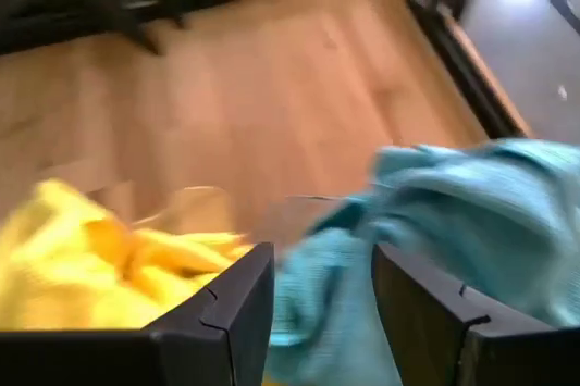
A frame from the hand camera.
The sideways and vertical offset from the gripper's axis to the yellow towel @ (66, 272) is 13.0 cm to the left and 4.5 cm down.
The distance from the camera to the yellow towel is 18.2 cm.
